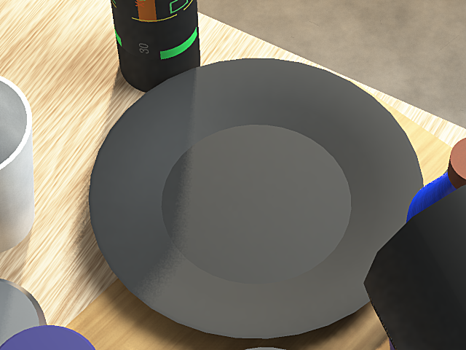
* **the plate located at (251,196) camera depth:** 958 mm
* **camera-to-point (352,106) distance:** 984 mm
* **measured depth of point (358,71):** 2111 mm
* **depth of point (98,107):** 1012 mm
